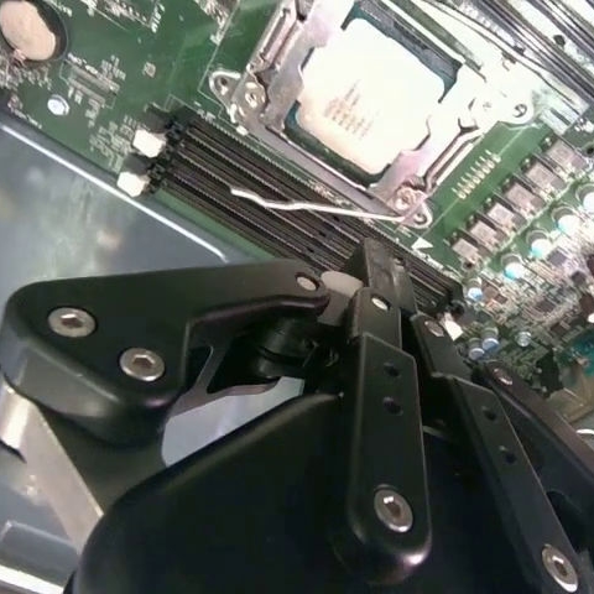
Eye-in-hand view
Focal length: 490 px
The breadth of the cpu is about 48 mm.
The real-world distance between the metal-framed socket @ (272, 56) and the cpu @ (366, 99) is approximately 36 mm.
